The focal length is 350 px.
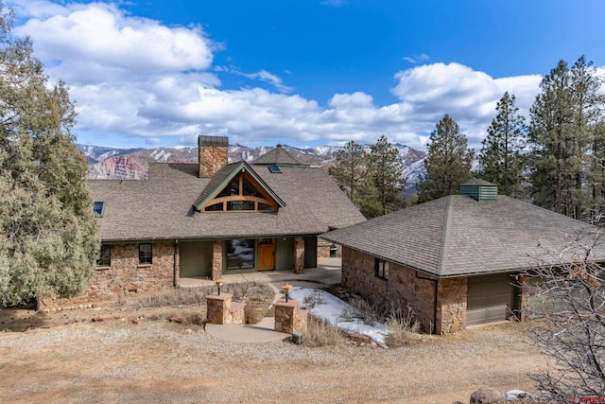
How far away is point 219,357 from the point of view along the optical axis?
9.62m

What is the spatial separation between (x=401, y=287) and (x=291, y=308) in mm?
4634

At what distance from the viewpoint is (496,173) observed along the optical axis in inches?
1165

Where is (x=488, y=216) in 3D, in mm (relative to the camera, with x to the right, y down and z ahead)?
(8077, 617, 15188)

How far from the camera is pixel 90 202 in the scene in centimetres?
1286

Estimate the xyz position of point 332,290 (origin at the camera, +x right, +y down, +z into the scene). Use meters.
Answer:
(1.45, 4.31, 16.95)

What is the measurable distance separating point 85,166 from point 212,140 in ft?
32.9

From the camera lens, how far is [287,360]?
31.2ft

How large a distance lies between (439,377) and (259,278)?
11618mm

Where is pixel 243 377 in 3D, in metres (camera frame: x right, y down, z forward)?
(-1.44, 4.27, 8.52)

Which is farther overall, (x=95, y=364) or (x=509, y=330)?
(x=509, y=330)

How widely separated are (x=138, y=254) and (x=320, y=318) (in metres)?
9.80

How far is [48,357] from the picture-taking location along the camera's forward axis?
959 centimetres

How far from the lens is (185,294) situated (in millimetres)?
15781

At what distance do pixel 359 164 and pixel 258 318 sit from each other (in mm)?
25264

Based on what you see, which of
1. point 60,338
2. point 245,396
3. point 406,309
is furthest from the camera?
point 406,309

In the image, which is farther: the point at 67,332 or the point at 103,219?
the point at 103,219

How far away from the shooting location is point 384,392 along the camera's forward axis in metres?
7.90

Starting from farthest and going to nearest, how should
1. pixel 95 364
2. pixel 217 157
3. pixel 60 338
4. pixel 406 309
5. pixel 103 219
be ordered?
pixel 217 157 > pixel 103 219 > pixel 406 309 > pixel 60 338 > pixel 95 364

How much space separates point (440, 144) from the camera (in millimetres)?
32375

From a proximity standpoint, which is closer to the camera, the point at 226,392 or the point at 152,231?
the point at 226,392

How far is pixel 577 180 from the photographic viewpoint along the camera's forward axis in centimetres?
2678

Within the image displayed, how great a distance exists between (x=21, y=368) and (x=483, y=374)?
11.8m
